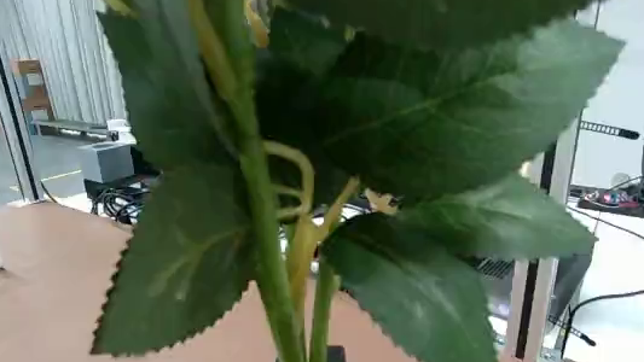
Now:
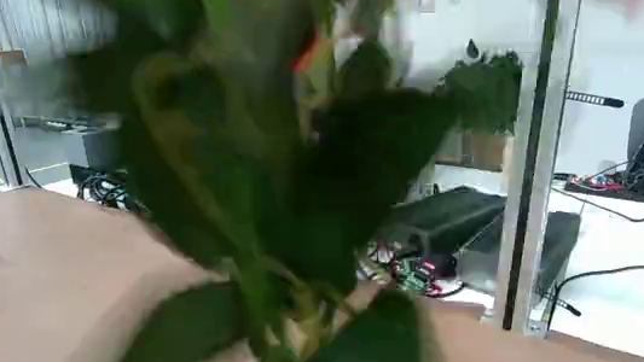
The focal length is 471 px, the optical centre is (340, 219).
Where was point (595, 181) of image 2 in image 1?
[608, 198]
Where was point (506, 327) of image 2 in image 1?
[519, 355]
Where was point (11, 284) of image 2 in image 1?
[26, 304]
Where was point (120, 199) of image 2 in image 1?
[133, 215]
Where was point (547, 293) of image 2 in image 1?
[560, 321]
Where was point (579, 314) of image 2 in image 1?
[594, 344]
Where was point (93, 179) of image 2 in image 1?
[107, 194]
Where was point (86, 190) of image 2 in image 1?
[100, 205]
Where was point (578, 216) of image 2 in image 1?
[591, 237]
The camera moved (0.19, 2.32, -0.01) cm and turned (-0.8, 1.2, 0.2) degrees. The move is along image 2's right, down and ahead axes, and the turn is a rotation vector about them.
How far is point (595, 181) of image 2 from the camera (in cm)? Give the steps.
Match in image 1: (608, 198)
Lens distortion: small
Without the rotation = (608, 198) rotated by (0.8, -1.2, -0.2) degrees = (595, 191)
Parallax in y = 191 − 181 = 10 px
Pixels from centre = 191 − 219 = -28 px
Depth = (focal length × move down − pixels from centre × move ahead) / parallax = (471 × 2.32 − (-28) × (-0.01)) / 10 = (1092.72 − 0.28) / 10 = 1092.44 / 10 = 109.2 cm
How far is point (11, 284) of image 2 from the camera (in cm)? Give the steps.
Match in image 1: (26, 304)
Lens distortion: small
Without the rotation = (26, 304) rotated by (0.8, -1.2, -0.2) degrees = (13, 300)
Parallax in y = 300 − 284 = 16 px
Pixels from centre = 300 − 219 = 81 px
Depth = (focal length × move down − pixels from centre × move ahead) / parallax = (471 × 2.32 − 81 × (-0.01)) / 16 = (1092.72 − (-0.81)) / 16 = 1093.53 / 16 = 68.3 cm
